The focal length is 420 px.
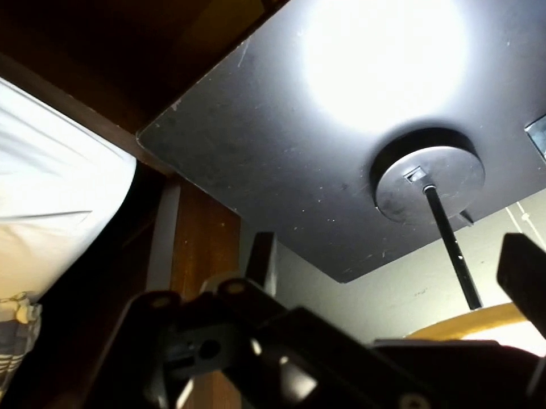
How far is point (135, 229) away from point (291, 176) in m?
0.44

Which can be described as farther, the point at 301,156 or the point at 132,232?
the point at 132,232

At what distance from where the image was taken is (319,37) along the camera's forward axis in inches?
13.82

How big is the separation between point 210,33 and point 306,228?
80.2cm

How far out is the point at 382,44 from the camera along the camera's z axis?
13.86 inches

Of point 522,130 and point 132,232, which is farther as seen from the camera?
point 132,232

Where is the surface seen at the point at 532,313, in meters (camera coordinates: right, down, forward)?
(0.085, 0.036, 0.131)

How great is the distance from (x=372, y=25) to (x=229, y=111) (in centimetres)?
15.2

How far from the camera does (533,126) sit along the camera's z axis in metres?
0.40

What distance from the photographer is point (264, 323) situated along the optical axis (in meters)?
0.10

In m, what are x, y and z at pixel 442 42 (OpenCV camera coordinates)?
(0.146, -0.140, 0.349)

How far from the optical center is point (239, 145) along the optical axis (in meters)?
0.43

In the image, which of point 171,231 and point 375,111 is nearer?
point 375,111

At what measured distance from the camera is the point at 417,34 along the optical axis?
345 millimetres

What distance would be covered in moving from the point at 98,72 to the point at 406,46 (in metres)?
0.52

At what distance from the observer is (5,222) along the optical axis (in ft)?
1.93

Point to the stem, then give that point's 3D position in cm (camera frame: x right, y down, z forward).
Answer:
(451, 247), at (16.5, 4.0, 37.1)

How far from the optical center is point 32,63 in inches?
23.52
